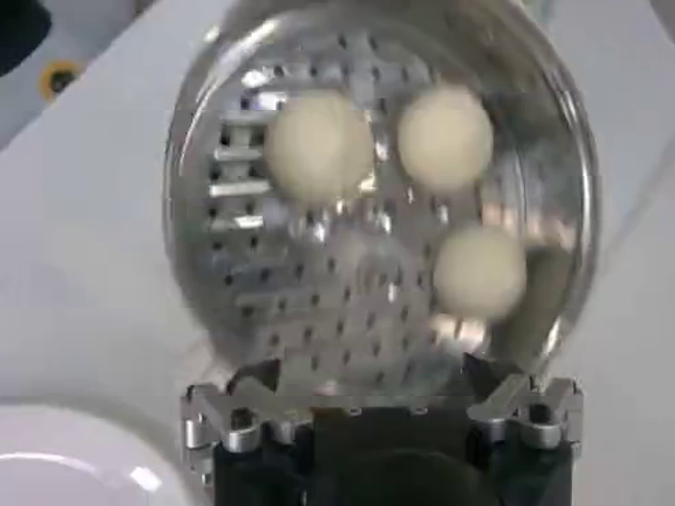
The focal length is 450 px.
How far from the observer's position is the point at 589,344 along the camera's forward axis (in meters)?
0.563

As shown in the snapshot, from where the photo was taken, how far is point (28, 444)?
0.377 meters

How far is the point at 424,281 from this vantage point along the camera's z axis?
0.349 metres

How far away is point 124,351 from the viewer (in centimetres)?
41.3

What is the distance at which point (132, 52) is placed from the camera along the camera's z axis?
0.423m

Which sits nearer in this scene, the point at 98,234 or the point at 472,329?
the point at 472,329

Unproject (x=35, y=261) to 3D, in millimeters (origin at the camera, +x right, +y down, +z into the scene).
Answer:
(-261, 8, 393)

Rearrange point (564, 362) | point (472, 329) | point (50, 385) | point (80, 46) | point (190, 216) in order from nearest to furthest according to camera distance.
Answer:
point (190, 216) → point (472, 329) → point (50, 385) → point (564, 362) → point (80, 46)

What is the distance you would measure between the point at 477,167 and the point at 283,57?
0.159 metres

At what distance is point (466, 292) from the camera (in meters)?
0.328

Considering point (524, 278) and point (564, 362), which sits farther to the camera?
point (564, 362)

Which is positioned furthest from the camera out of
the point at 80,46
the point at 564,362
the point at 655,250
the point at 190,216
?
the point at 80,46

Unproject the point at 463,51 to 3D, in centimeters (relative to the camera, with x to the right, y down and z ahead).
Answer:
(10.0, -15.9, 35.1)

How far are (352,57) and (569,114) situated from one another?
163mm

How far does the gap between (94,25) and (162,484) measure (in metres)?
0.824

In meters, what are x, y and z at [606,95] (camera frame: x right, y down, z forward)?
(0.373, -0.217, 0.604)

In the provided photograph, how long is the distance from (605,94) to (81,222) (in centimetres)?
65.9

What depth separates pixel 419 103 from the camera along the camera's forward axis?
0.323 metres

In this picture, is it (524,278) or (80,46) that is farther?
(80,46)

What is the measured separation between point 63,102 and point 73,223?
0.107m

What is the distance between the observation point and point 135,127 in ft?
1.383

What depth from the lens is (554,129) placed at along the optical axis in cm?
33.0

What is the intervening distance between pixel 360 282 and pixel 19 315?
0.296 metres
